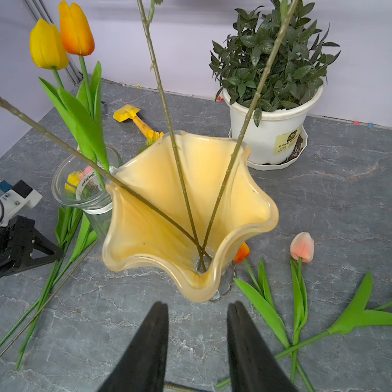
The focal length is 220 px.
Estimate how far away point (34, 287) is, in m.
0.40
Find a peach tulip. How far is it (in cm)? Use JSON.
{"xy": [302, 246], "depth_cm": 34.2}
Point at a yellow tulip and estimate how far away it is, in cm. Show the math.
Location: (48, 43)
Edges: (30, 51), (62, 40)
Size in pixels = √((62 − 30)² + (51 − 40)²) = 34 px
Actual size ≈ 3.5 cm
Distance = focal length × actual size ÷ size in pixels = 220 × 3.5 ÷ 34 = 22.6 cm
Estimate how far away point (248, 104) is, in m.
0.34
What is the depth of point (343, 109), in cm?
50.5
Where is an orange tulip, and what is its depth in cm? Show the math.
Location: (76, 29)
Edges: (60, 31), (89, 26)
Size in pixels = √((89 − 60)² + (31 − 26)²) = 29 px
Actual size ≈ 2.9 cm
Distance = focal length × actual size ÷ size in pixels = 220 × 2.9 ÷ 29 = 22.0 cm
